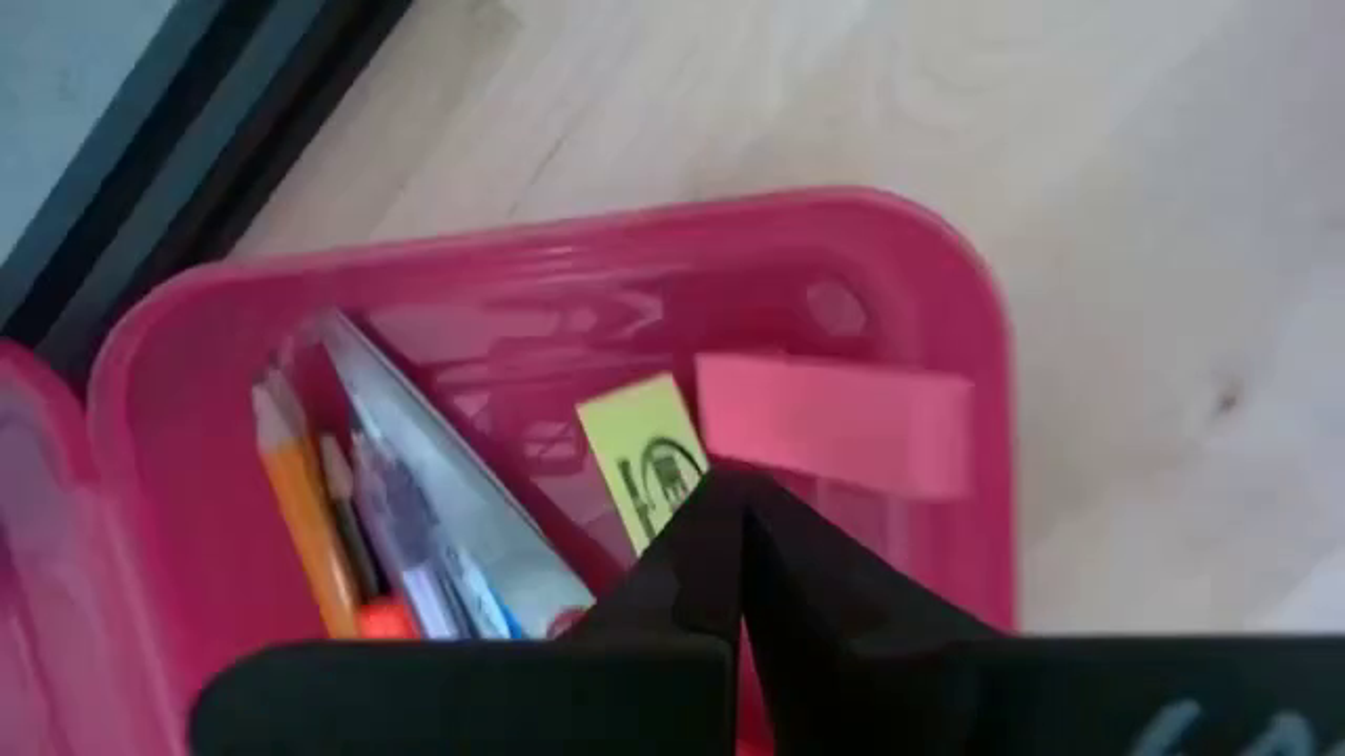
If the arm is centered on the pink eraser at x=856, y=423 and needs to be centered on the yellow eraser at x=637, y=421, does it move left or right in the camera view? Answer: Left.
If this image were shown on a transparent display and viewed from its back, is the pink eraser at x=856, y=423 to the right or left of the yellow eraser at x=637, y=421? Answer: Left.
